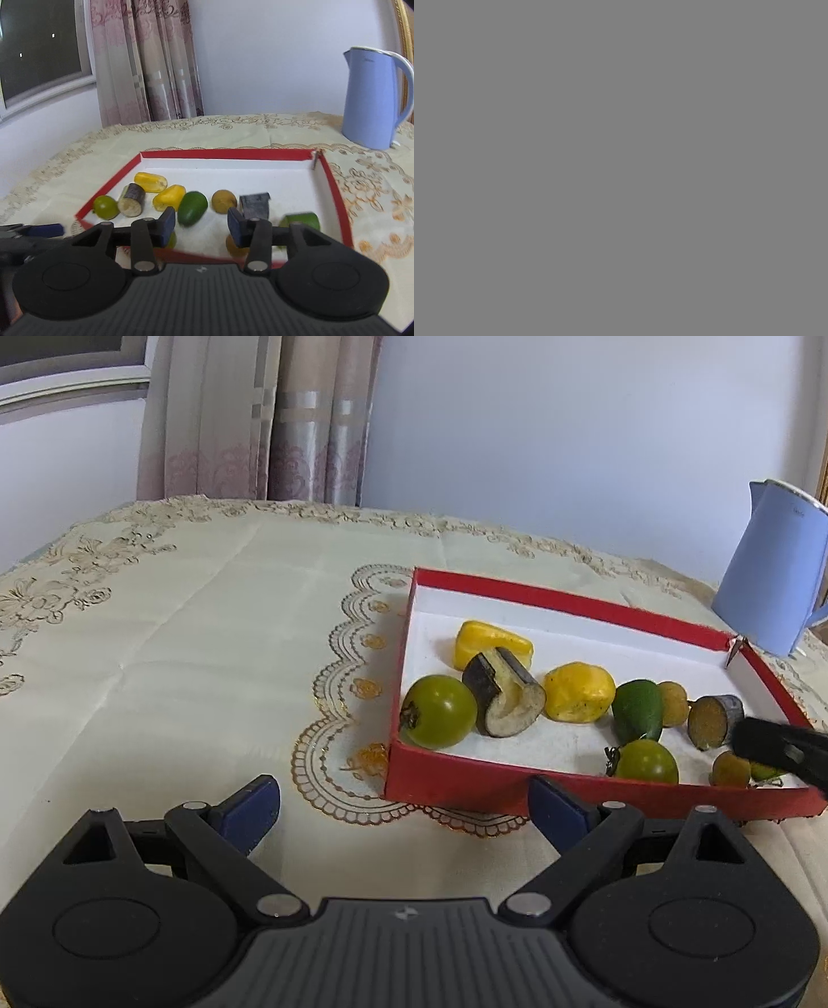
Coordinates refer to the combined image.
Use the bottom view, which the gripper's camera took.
- the green tomato located at (441, 709) depth value: 18.6 cm.
- est. distance the red-rimmed white tray located at (454, 785) to the cream embroidered tablecloth located at (152, 663): 18.6 cm.
- Distance (the green tomato located at (441, 709), pixel (276, 588)): 20.0 cm.
- nearer to lens (pixel (556, 709) / pixel (276, 588)): Pixel (556, 709).
- depth of the cream embroidered tablecloth located at (152, 663): 21.8 cm.
- the red-rimmed white tray located at (454, 785) z distance from camera: 16.4 cm.
- pixel (261, 404)/pixel (452, 684) closer to camera: Pixel (452, 684).
- pixel (428, 870) compared to pixel (357, 338), nearer: Pixel (428, 870).
